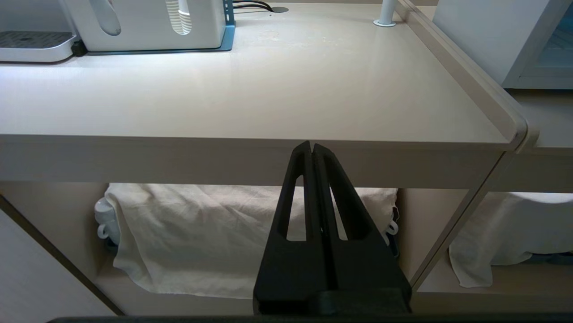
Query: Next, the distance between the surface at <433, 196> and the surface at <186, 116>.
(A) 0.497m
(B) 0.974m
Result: A
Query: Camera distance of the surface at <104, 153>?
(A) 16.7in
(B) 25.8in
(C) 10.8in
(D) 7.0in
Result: A
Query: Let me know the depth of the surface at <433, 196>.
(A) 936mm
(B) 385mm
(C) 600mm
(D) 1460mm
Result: C
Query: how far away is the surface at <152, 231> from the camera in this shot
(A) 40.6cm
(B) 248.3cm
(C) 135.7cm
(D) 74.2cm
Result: D
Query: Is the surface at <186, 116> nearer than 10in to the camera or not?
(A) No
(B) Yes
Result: A
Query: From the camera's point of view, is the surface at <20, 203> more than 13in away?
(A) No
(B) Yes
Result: B
